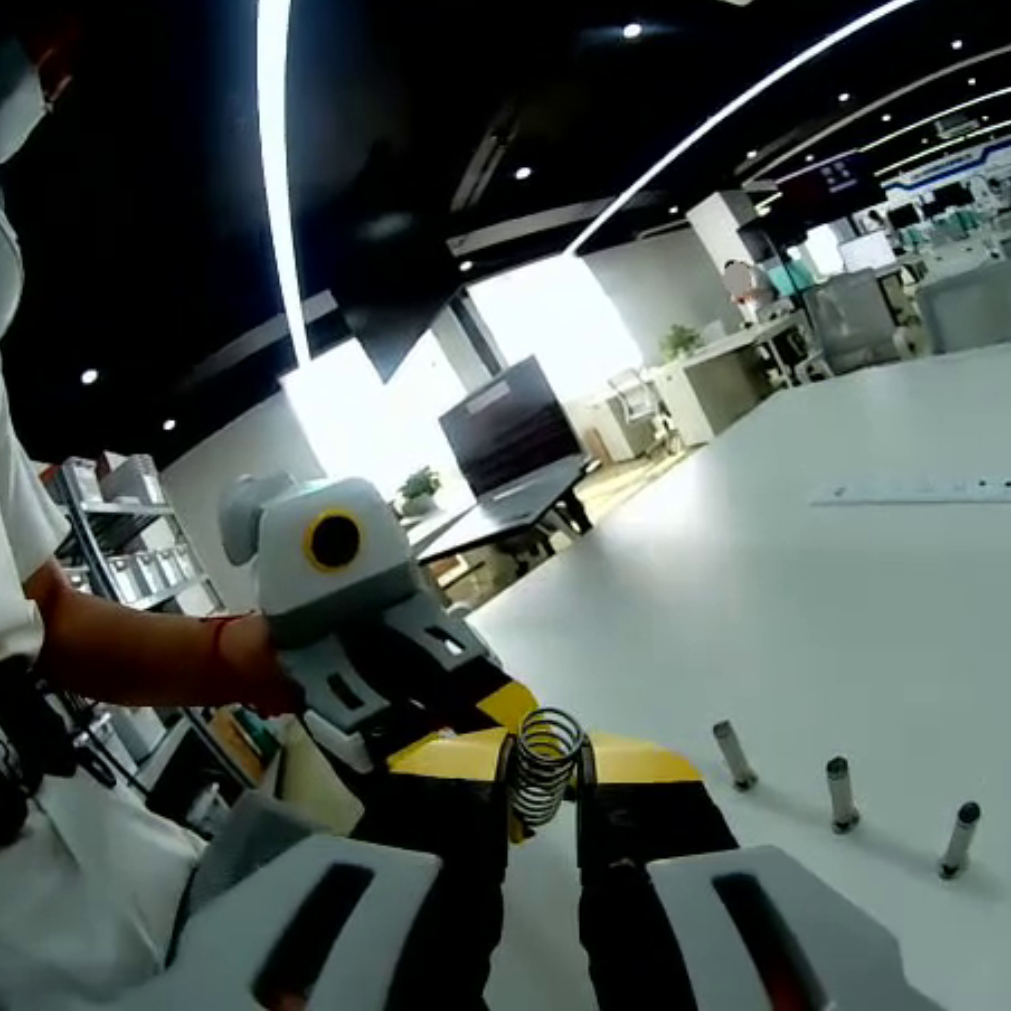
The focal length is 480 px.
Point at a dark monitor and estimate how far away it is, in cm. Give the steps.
Position in the image: (506, 430)
Edge pixels: (484, 385), (528, 473)
Size in pixels = √((528 - 484)² + (473 - 385)²) = 98 px
Actual size ≈ 22.0 cm
Depth = focal length × actual size / size in pixels = 480 × 22.0 / 98 = 107.8 cm
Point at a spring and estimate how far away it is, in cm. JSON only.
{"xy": [542, 781], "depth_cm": 10.0}
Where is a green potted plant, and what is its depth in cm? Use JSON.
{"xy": [417, 490], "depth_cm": 325.0}
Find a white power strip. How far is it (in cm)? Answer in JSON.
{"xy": [880, 490], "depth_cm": 44.8}
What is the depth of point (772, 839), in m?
0.194
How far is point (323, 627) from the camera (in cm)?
19.0
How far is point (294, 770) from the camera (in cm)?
195.0
